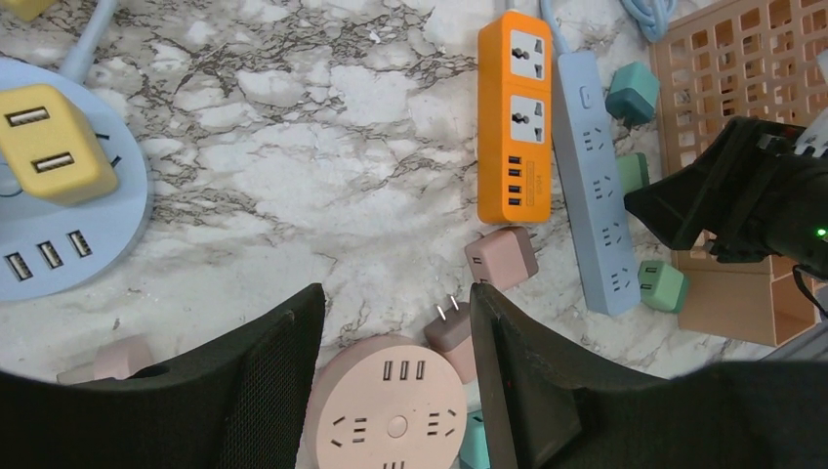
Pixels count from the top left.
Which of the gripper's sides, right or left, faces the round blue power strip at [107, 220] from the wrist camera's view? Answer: left
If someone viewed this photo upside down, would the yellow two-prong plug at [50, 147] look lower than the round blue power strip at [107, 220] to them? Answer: yes
